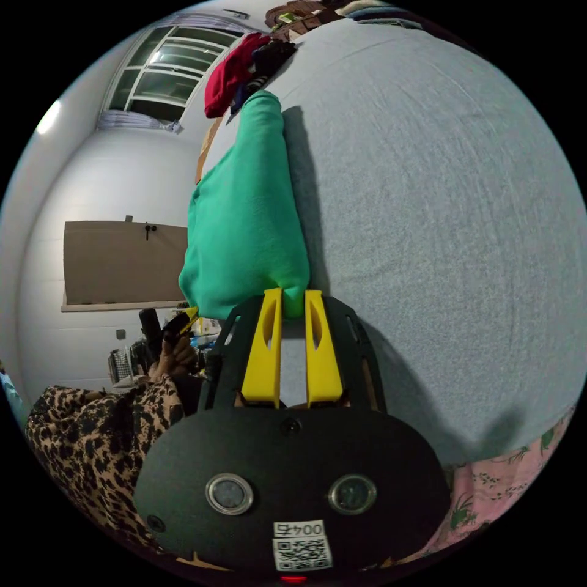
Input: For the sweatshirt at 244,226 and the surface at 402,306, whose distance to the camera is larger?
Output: the sweatshirt at 244,226
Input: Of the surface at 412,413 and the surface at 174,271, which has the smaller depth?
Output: the surface at 412,413
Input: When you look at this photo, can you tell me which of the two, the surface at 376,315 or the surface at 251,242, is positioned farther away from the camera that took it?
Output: the surface at 251,242
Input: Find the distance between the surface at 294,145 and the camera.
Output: ~7.7 inches
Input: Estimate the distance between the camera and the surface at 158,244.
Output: ~55.4 inches
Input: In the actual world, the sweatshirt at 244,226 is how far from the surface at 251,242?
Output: ~0.8 inches
